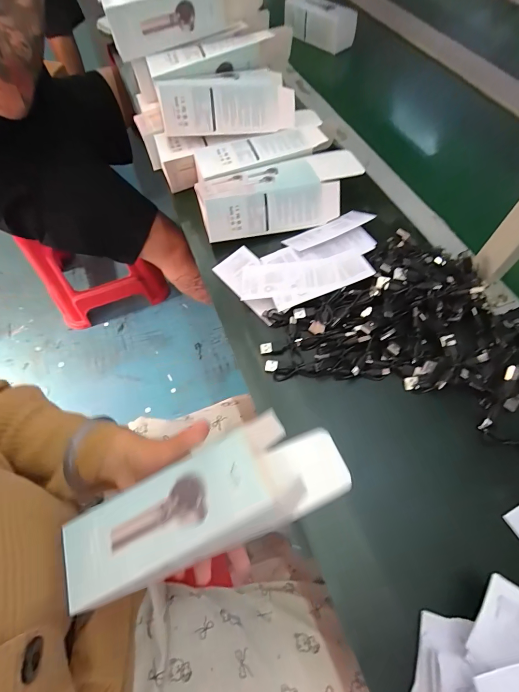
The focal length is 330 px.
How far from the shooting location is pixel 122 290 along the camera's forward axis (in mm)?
1219

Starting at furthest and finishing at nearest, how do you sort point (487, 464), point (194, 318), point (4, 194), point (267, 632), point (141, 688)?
point (194, 318)
point (4, 194)
point (267, 632)
point (141, 688)
point (487, 464)

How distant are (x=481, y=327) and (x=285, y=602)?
16.37 inches

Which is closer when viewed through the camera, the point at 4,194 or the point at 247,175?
the point at 247,175

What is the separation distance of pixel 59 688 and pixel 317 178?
1.801 ft

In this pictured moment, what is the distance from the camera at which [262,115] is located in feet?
1.557

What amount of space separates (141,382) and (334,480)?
99.3 centimetres

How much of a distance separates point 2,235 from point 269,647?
6.290 ft

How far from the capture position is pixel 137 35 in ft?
1.572

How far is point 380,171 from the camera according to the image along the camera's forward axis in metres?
0.538

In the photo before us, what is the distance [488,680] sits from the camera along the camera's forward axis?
0.702 ft

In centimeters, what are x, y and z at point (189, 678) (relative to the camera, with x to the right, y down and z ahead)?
(-7.6, 36.2, 37.0)

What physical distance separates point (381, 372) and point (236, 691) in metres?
0.374

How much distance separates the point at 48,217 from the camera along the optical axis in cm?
84.8

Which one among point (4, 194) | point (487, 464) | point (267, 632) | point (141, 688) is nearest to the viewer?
point (487, 464)

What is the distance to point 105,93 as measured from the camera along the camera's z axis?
1019 mm

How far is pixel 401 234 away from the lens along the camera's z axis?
445 millimetres

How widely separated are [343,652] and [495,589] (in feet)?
0.759

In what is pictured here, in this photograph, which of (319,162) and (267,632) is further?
(319,162)

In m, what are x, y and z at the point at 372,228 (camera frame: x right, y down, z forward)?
(0.169, -0.175, 0.493)

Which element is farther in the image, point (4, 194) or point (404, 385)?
point (4, 194)

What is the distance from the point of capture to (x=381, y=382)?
1.192ft

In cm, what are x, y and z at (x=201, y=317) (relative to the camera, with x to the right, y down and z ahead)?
(-22.2, -11.3, 128.8)
